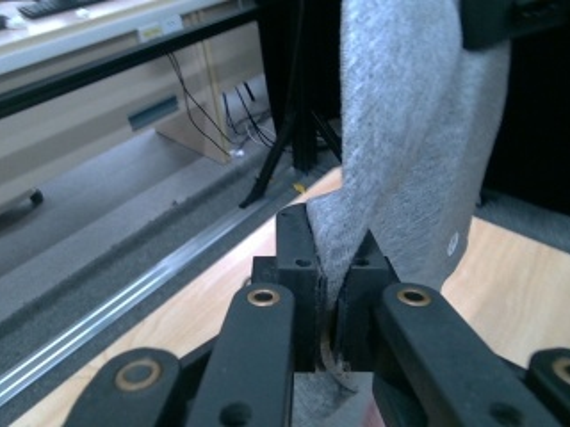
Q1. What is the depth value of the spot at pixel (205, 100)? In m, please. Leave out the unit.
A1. 1.606

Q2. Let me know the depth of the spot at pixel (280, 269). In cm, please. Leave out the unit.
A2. 8.2

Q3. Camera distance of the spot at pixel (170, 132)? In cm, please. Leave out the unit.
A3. 196.4

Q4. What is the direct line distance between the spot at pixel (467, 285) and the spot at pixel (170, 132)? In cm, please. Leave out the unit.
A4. 175.8

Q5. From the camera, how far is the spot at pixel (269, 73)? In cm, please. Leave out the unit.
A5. 148.7

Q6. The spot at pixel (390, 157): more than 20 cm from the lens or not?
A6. No.

